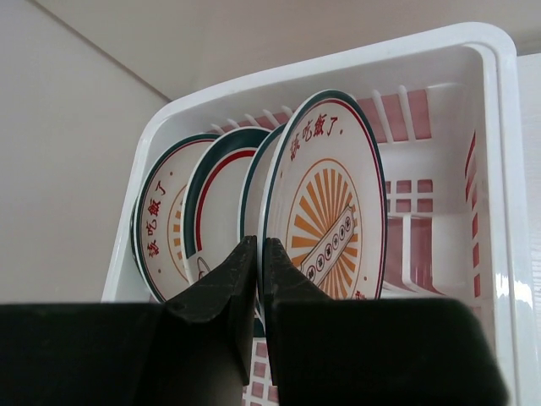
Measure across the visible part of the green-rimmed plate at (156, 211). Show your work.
Physical size ≈ 12.6 cm
Edges: (153, 293), (182, 139)
Size in pixels = √((182 - 153)² + (293 - 139)²) = 157 px
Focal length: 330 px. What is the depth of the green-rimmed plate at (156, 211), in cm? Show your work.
Distance = focal length × physical size / size in pixels = 330 × 12.6 / 157 = 26.5 cm
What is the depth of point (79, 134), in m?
0.437
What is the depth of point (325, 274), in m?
0.215
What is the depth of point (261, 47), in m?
0.395
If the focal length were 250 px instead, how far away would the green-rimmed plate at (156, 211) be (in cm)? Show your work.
Distance = focal length × physical size / size in pixels = 250 × 12.6 / 157 = 20.1 cm
